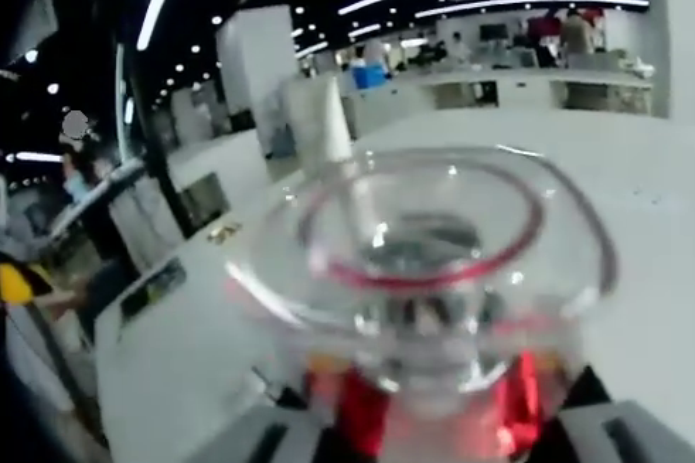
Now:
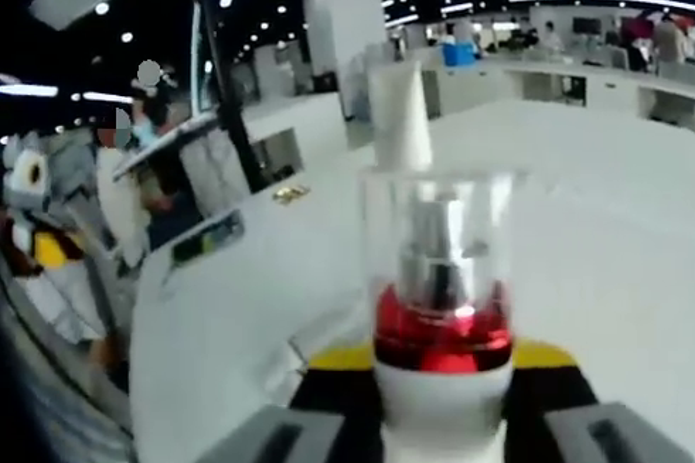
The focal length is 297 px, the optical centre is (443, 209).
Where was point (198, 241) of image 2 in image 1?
[144, 292]
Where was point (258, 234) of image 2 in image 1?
[199, 275]
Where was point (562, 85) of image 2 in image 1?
[474, 92]
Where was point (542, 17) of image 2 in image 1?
[449, 29]
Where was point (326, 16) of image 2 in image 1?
[238, 52]
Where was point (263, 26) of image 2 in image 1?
[179, 68]
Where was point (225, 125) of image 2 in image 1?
[152, 172]
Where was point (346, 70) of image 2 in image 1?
[260, 107]
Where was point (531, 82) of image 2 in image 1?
[443, 93]
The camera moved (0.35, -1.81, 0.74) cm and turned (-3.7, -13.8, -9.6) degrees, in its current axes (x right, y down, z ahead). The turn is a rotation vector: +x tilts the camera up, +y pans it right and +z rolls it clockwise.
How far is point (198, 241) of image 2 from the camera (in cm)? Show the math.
Same point in image 1: (144, 292)
Lens distortion: too large to triangulate
Estimated depth ≈ 36.2 cm
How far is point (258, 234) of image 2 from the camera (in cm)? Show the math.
Same point in image 1: (199, 275)
Lens distortion: too large to triangulate
Estimated depth ≈ 37.3 cm
